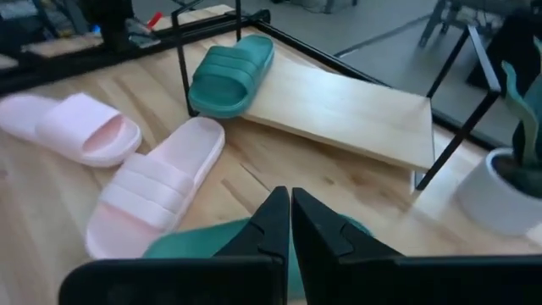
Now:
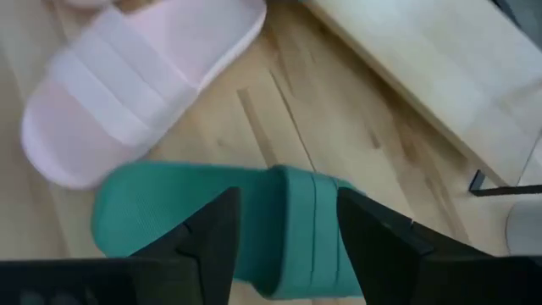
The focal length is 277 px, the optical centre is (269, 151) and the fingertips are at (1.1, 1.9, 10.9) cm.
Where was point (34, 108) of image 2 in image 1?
[92, 226]
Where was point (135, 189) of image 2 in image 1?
[169, 251]
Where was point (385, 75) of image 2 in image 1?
[313, 137]
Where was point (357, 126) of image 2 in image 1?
[313, 176]
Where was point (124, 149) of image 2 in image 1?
[156, 230]
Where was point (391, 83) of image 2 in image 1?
[321, 140]
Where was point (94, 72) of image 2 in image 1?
[129, 189]
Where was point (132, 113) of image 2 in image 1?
[157, 204]
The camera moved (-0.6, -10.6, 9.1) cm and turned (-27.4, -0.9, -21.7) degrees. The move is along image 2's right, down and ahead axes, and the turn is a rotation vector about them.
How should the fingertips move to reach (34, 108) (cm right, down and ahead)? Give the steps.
In image 1: (92, 226)
Lens distortion: small
With the camera's turn undone = (92, 226) rotated by (27.4, 0.9, 21.7) degrees = (100, 21)
Shift in y = 21 - 108 = -87 px
Pixels from centre = 21 - 151 = -130 px
Depth = (focal length * move down - pixels from centre * move ahead) / shift = (277 * (-10.6) - (-130) * 9.1) / (-87) = (-2936.2 - (-1183)) / (-87) = -1753.2 / (-87) = 20.2 cm
Right of the camera ≈ -17.4 cm
Down from the camera ≈ -3.2 cm
Offset = (right, down, depth) - fingertips = (-17.4, -3.2, 20.2) - (1.1, 1.9, 10.9) = (-18.5, -5.1, 9.3) cm
Between the fingers? no
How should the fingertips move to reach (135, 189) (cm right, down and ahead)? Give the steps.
In image 1: (169, 251)
Lens distortion: small
With the camera's turn undone = (169, 251) rotated by (27.4, 0.9, 21.7) degrees = (172, 75)
Shift in y = 75 - 189 = -114 px
Pixels from centre = 75 - 151 = -76 px
Depth = (focal length * move down - pixels from centre * move ahead) / shift = (277 * (-10.6) - (-76) * 9.1) / (-114) = (-2936.2 - (-691.6)) / (-114) = -2244.6 / (-114) = 19.7 cm
Right of the camera = (x - centre x) * depth / focal length = (135 - 269) * 19.7 / 277 = -9.5 cm
Down from the camera = (y - centre y) * depth / focal length = (189 - 151) * 19.7 / 277 = 2.7 cm
Offset = (right, down, depth) - fingertips = (-9.5, 2.7, 19.7) - (1.1, 1.9, 10.9) = (-10.6, 0.8, 8.8) cm
Between the fingers? no
